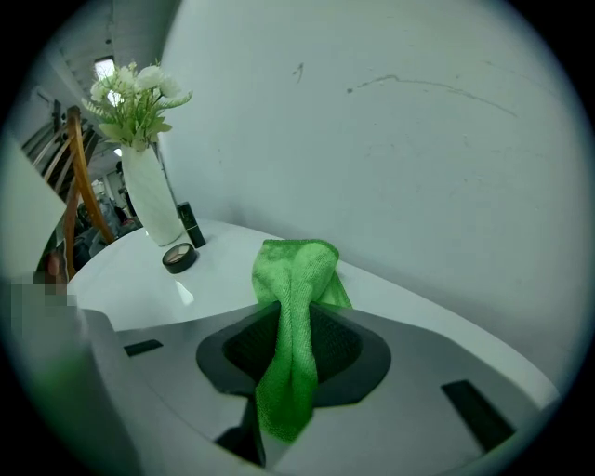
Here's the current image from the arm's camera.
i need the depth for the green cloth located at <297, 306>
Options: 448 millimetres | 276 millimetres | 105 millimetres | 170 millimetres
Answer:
105 millimetres
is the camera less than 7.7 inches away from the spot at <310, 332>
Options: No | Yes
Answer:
Yes
